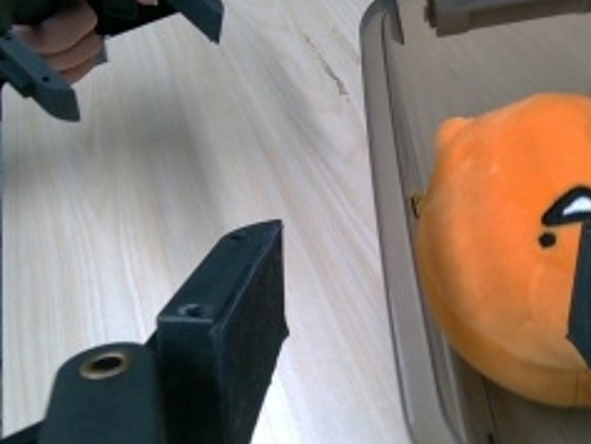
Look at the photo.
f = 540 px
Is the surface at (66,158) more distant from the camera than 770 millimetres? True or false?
False
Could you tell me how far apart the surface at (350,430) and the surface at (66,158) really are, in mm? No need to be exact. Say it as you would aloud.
Three hundred ten millimetres
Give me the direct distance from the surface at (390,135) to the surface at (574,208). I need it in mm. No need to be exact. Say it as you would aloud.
Seventy-one millimetres
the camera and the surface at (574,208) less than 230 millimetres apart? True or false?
True
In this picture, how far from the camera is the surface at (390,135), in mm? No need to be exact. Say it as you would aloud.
One hundred ninety-seven millimetres
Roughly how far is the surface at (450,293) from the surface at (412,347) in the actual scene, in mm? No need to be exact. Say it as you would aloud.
Sixty-three millimetres
